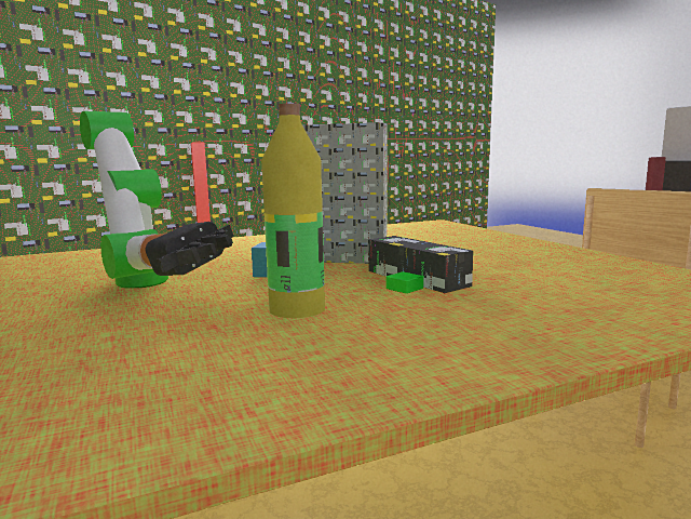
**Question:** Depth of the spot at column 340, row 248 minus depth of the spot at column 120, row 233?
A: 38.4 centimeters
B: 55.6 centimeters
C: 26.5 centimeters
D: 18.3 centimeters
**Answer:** C

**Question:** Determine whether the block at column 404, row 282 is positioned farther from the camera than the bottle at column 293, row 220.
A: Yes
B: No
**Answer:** A

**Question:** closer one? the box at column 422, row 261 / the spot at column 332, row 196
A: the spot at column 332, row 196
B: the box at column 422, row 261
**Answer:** B

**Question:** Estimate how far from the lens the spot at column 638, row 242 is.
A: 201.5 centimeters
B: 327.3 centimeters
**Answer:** A

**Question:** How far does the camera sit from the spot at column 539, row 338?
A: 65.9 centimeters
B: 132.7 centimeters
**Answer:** A

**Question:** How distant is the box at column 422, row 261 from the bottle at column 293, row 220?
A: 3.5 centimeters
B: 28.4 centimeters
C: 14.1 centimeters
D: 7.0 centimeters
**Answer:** B

